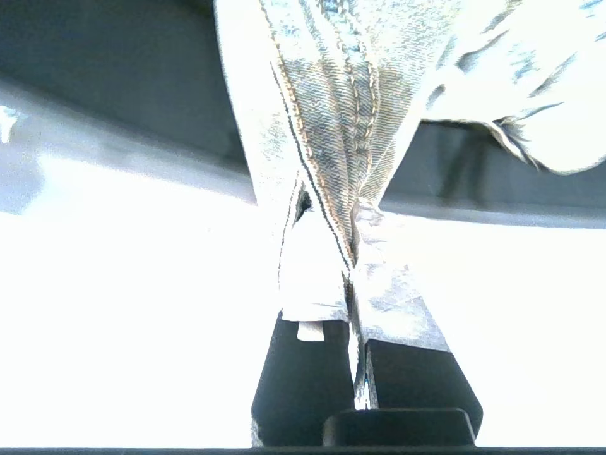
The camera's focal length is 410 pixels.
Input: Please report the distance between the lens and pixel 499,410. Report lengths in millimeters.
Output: Around 550 mm
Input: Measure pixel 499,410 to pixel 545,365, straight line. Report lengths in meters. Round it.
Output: Around 0.09 m
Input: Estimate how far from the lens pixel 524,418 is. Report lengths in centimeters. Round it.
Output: Around 55 cm
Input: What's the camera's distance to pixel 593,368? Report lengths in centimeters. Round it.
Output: Around 55 cm
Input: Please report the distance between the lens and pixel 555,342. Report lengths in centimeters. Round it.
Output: Around 56 cm
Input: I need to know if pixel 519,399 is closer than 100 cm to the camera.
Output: Yep
